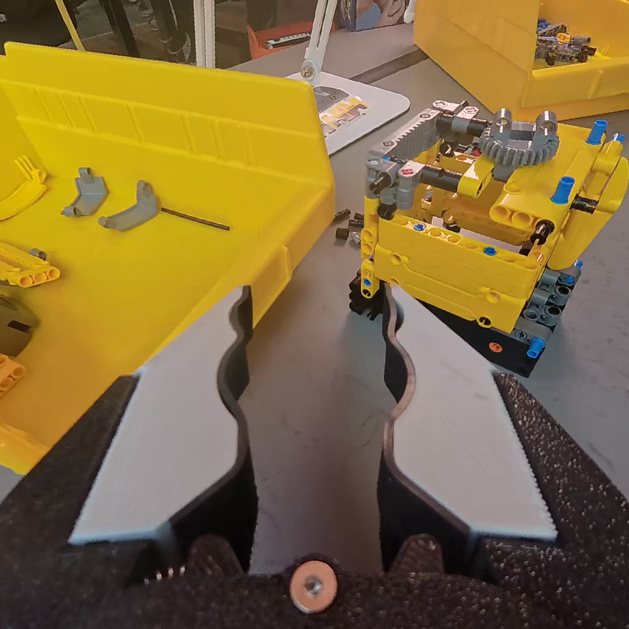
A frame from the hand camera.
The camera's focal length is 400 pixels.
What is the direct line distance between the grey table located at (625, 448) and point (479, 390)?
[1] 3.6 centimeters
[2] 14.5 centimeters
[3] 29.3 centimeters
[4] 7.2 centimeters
[2]
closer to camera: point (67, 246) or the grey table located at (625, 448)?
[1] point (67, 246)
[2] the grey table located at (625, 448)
[2]
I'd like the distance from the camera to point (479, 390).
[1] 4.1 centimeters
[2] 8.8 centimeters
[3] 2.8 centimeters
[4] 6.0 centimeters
[2]
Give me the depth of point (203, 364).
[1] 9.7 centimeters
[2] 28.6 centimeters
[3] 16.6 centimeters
[1]
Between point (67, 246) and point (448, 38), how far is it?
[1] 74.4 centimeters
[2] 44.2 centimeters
[2]
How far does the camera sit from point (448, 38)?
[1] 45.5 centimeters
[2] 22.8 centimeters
[1]
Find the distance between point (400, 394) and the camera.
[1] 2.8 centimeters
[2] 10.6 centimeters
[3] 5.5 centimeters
[2]
